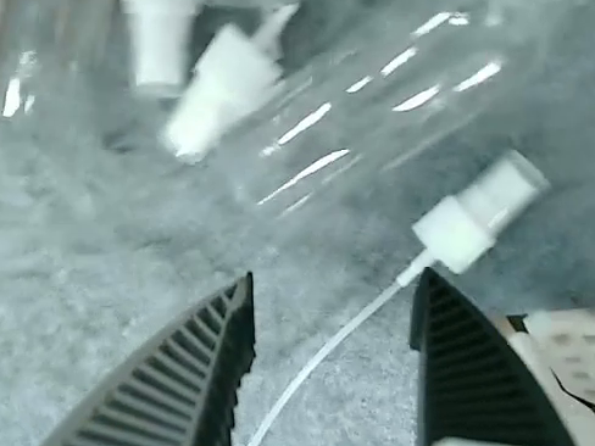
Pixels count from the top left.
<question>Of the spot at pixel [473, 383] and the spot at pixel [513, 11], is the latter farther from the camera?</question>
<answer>yes</answer>
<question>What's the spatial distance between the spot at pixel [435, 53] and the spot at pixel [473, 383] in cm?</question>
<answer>12.7</answer>
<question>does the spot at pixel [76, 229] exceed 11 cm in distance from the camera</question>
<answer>yes</answer>
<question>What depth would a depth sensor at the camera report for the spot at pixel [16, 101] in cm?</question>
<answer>20.9</answer>
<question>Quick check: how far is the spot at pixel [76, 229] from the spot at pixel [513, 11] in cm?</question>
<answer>17.9</answer>
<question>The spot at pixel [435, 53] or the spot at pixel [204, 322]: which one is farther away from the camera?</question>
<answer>spot at pixel [435, 53]</answer>
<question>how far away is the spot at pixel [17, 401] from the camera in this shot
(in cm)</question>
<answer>24.6</answer>
